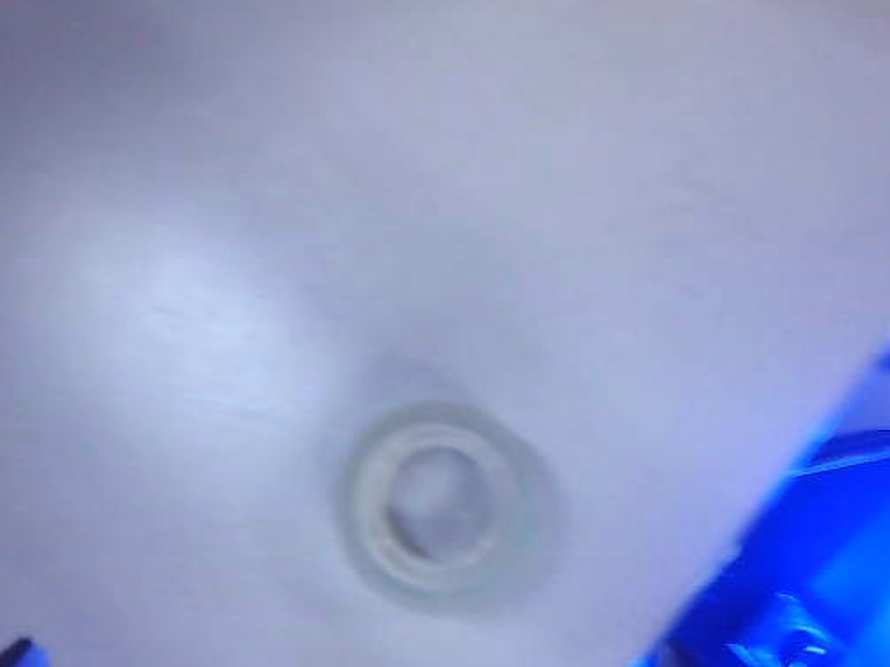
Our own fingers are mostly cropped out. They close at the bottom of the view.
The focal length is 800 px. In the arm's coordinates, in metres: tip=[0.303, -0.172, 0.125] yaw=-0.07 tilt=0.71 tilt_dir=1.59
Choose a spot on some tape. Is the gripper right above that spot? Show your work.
Tape: pixel (437, 508)
Where the gripper would land: (415, 571)
Offset right in the picture ≈ 0.005 m
Offset up in the picture ≈ 0.015 m
Picture right, in the arm's axes = (cos(yaw), sin(yaw)) = (cos(-0.07), sin(-0.07)) = (0.998, -0.070)
Picture up, in the arm's axes = (-sin(yaw), cos(yaw)) = (0.070, 0.998)
Move = offset right × picture right + offset up × picture up = 0.005 × (0.998, -0.070) + 0.015 × (0.070, 0.998) = (0.006, 0.015) m
New position = tip + move = (0.303, -0.172) + (0.006, 0.015) = (0.309, -0.157) m
Distance to move = √(0.006² + 0.015²) = 0.016 m
Lined up (within 0.02 m)? 0.016 < 0.02, so yes
